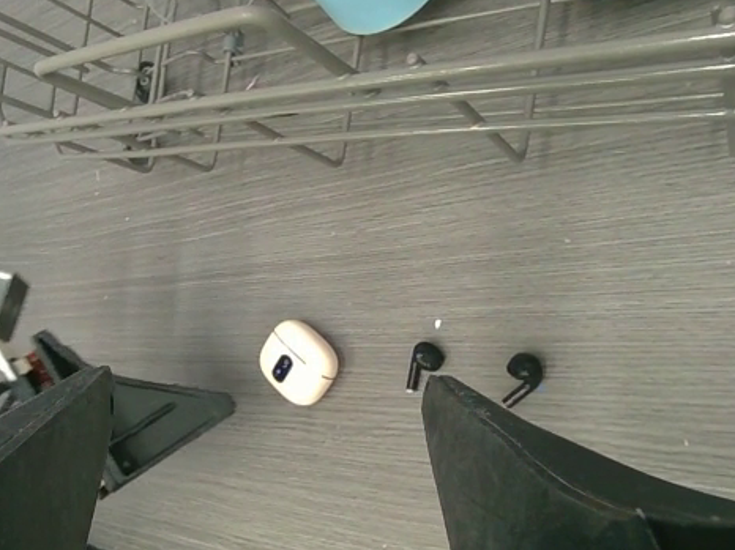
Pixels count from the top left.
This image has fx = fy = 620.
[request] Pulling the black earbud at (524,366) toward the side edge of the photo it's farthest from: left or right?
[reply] Left.
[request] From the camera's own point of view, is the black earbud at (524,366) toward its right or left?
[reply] Right.
